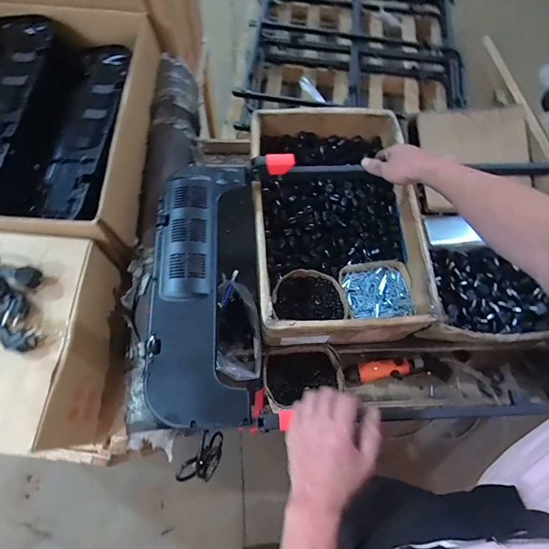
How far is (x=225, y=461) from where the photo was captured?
1295mm

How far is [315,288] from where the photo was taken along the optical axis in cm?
83.1

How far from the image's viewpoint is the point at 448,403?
83.4 cm

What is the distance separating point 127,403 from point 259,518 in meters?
0.934

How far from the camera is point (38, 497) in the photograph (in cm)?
128.5

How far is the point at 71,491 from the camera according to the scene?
1.310m

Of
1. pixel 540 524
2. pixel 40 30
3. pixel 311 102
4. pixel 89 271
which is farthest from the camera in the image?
pixel 311 102

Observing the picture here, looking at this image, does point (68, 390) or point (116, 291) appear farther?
point (116, 291)

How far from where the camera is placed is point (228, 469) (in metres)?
1.304

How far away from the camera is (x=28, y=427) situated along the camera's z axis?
540mm

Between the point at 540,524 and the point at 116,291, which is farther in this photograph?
the point at 116,291

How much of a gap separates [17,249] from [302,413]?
542mm

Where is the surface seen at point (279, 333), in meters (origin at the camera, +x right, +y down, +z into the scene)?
(0.009, 0.115, 0.712)

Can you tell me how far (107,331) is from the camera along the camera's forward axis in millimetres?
711

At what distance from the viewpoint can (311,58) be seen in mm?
2154

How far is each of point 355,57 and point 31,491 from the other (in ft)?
8.183

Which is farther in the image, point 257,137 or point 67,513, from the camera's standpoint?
point 67,513

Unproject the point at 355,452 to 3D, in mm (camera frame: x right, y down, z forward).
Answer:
(97, 213, 438)

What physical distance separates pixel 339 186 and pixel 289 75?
1553 mm

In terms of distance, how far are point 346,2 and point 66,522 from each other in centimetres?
299.3

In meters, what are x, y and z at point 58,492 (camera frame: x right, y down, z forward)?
(-0.768, 0.773, 1.299)

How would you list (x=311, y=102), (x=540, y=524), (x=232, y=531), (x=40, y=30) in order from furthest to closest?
(x=311, y=102)
(x=232, y=531)
(x=40, y=30)
(x=540, y=524)

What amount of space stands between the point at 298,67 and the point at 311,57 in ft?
0.344
